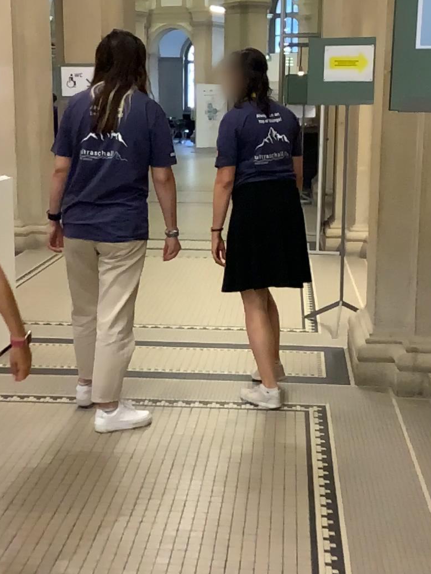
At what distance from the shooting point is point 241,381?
452cm

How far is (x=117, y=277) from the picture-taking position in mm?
3816

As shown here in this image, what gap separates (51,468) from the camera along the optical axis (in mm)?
3490

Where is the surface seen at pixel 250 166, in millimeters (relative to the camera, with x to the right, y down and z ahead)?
(159, -559, 4064)

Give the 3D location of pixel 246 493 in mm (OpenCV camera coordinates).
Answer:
(111, 756, 3278)

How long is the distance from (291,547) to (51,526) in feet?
2.65

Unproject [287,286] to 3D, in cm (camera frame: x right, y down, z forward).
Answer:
(33, 0, 412)

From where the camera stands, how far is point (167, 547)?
289cm

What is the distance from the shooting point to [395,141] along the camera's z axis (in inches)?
175

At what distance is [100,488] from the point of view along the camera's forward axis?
3.31 m

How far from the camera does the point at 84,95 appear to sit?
3661 millimetres

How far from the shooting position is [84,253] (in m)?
3.66

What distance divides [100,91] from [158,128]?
29cm

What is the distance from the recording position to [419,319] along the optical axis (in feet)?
14.7
